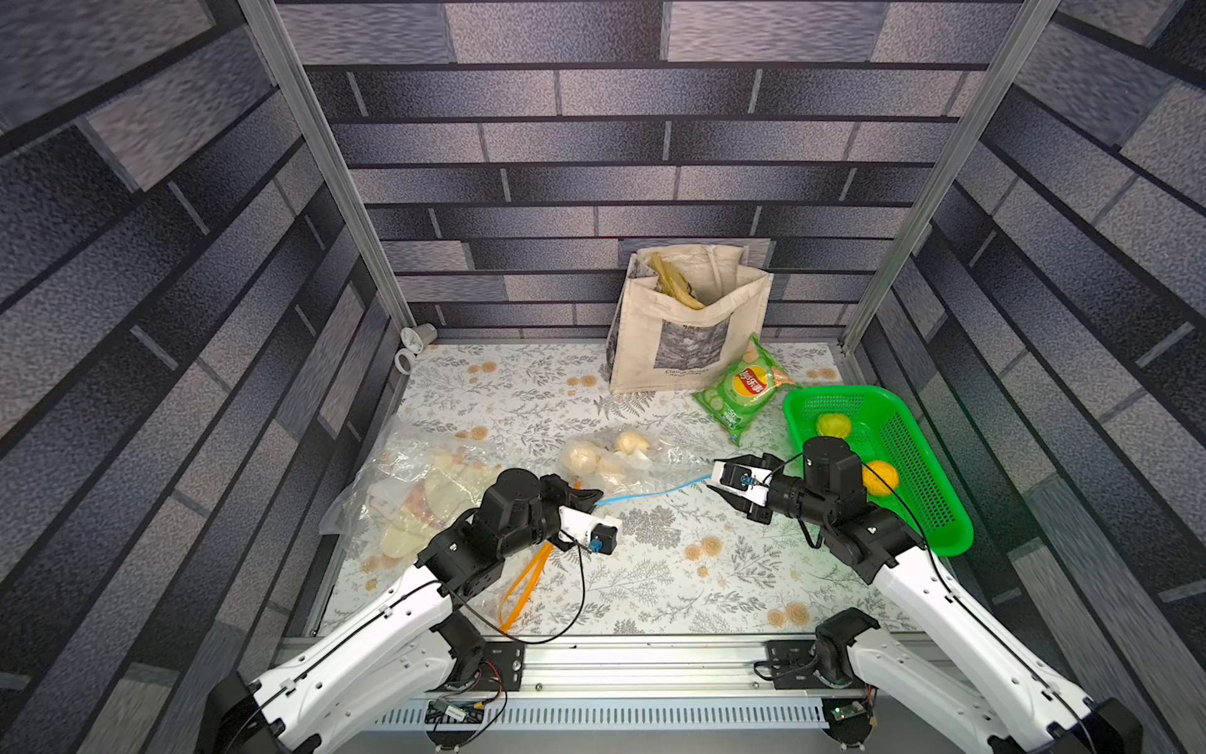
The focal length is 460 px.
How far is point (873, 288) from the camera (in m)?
1.117
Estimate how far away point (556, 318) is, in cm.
122.2
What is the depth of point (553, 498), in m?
0.671
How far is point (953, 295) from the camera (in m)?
0.899
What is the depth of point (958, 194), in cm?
89.2
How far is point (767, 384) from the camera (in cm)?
97.4
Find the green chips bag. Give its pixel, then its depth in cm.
(733, 401), 101.4 cm
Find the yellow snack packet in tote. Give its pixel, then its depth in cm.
(671, 280), 96.9 cm
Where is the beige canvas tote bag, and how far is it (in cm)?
(679, 317), 91.1 cm
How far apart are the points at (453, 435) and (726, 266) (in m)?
0.738
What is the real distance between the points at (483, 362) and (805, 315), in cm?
86.5
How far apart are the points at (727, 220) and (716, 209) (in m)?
0.038
